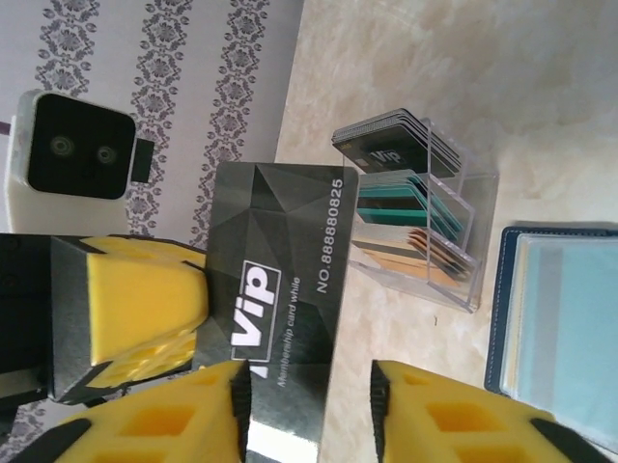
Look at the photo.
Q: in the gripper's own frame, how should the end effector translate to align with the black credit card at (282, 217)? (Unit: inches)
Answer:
Left by 0.3 inches and up by 1.3 inches
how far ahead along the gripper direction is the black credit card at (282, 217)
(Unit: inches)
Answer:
1.0 inches
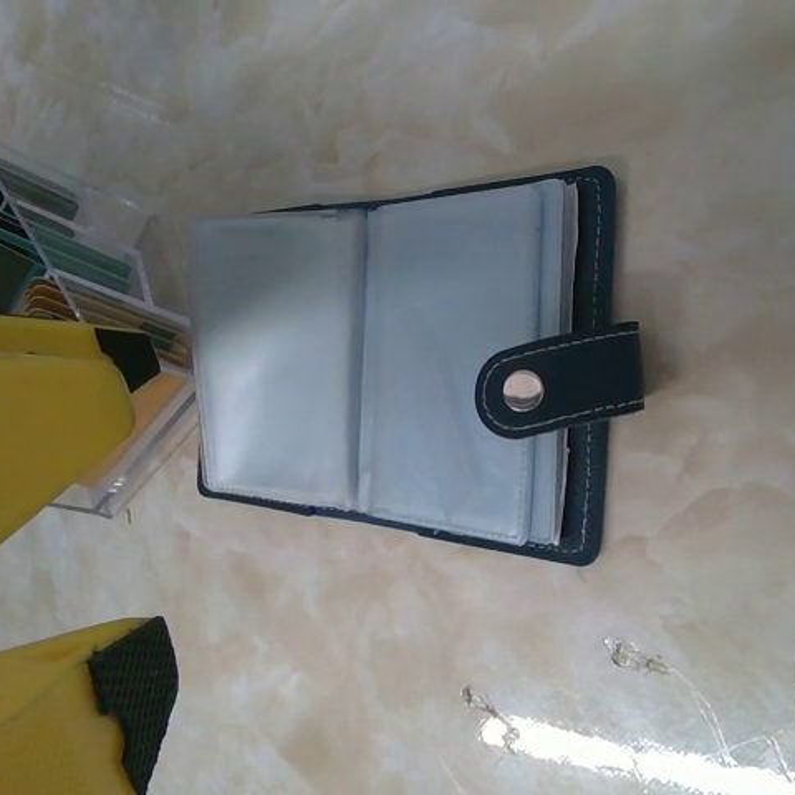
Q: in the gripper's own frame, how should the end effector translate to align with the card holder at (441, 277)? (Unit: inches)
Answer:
Left by 0.5 inches and up by 0.9 inches
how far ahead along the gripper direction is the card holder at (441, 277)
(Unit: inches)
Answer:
4.6 inches
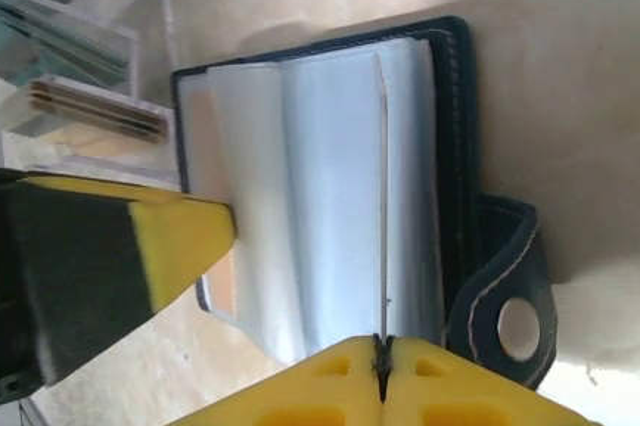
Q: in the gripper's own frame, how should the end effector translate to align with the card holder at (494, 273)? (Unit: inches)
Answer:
Right by 0.8 inches and up by 0.3 inches
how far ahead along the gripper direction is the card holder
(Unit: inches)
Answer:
0.6 inches
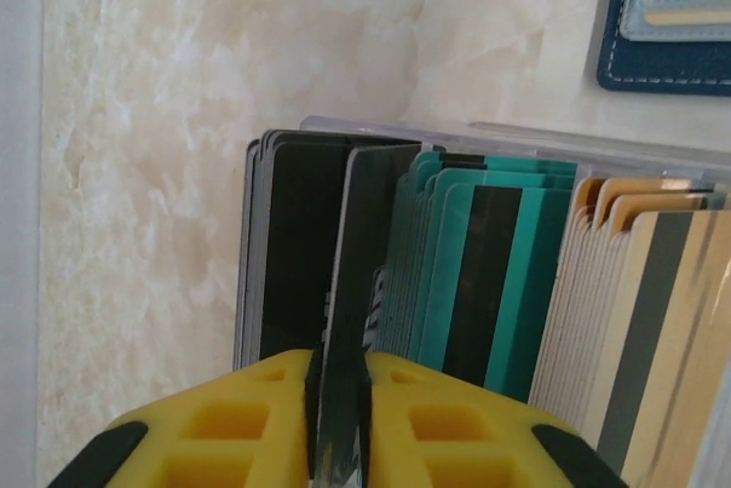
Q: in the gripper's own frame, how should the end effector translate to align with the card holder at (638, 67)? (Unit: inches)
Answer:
Right by 3.1 inches and up by 1.9 inches
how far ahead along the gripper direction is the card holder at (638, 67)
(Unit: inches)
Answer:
2.3 inches
